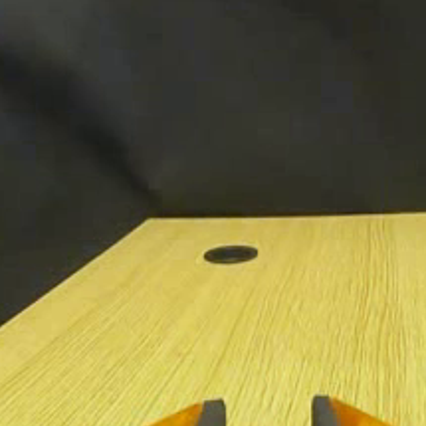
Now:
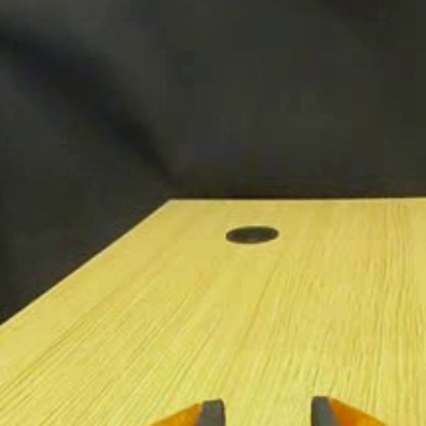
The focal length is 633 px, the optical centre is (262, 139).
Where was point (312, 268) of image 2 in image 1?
[292, 287]
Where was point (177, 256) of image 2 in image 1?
[153, 276]
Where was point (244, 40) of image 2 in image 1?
[222, 52]
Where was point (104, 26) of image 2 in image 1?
[78, 40]
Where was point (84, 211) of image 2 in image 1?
[61, 229]
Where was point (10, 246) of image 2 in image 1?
out of view
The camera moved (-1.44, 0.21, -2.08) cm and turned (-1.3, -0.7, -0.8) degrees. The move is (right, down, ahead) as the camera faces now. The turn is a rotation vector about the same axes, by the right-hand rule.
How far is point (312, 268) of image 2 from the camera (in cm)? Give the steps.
Same point in image 1: (292, 287)
Lens distortion: too large to triangulate
Depth: about 55.3 cm
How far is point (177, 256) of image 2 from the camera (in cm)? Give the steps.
Same point in image 1: (153, 276)
Lens distortion: too large to triangulate
Depth: about 60.1 cm
